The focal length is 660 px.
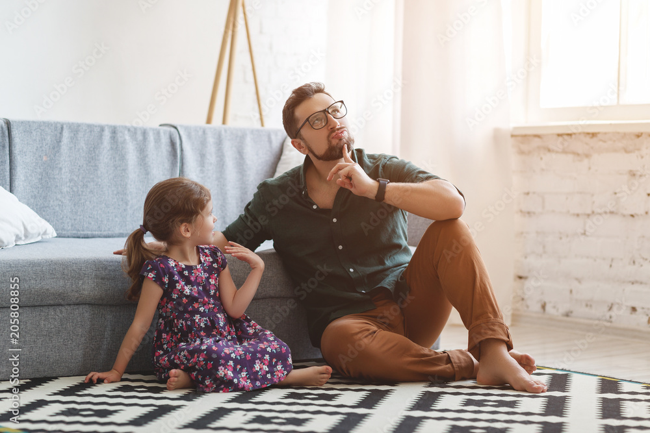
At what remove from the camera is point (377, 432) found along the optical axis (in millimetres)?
1310

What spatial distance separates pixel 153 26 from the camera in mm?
3176

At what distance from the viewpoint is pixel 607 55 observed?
2809 mm

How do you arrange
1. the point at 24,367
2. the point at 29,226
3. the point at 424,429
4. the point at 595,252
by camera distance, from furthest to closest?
the point at 595,252, the point at 29,226, the point at 24,367, the point at 424,429

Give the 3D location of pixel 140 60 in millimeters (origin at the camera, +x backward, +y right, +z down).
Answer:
(-3146, -882, -749)

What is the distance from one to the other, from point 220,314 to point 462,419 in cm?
70

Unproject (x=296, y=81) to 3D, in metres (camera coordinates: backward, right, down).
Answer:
(-3.62, -0.16, -0.74)

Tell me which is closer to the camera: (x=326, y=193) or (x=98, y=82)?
(x=326, y=193)

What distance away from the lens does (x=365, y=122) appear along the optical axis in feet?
10.5

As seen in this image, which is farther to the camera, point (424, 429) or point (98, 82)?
point (98, 82)

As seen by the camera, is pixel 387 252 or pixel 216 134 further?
pixel 216 134

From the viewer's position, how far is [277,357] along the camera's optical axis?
5.64ft

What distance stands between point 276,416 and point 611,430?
2.26 feet

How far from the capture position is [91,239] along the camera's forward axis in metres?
2.31

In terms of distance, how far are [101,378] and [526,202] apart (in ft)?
6.66

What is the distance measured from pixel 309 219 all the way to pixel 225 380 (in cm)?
53

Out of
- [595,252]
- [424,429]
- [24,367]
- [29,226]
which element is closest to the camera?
[424,429]

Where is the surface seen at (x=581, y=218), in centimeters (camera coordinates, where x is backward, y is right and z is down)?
(-279, 109, 1)

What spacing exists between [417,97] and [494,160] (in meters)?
0.45

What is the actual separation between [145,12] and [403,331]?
2135 mm

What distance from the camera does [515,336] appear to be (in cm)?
270

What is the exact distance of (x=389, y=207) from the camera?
1892 millimetres

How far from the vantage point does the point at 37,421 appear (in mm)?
1344
